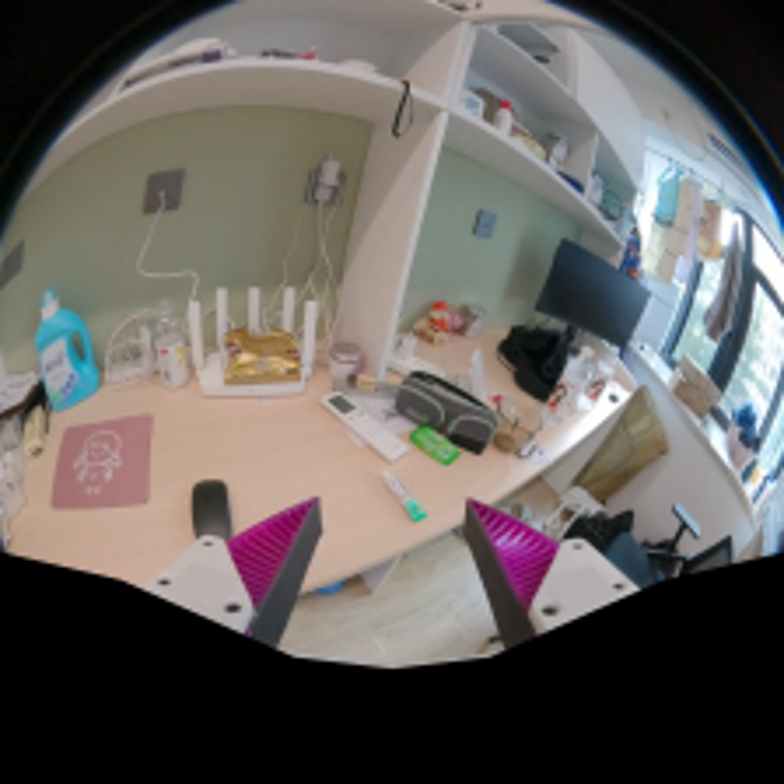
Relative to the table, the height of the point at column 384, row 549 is 0 cm.
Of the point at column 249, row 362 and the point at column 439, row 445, the point at column 249, row 362 is higher.
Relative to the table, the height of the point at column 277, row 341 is 11 cm.
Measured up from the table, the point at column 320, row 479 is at 0 cm.
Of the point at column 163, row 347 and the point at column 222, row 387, the point at column 163, row 347 is higher.
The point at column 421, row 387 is 9 cm above the table.
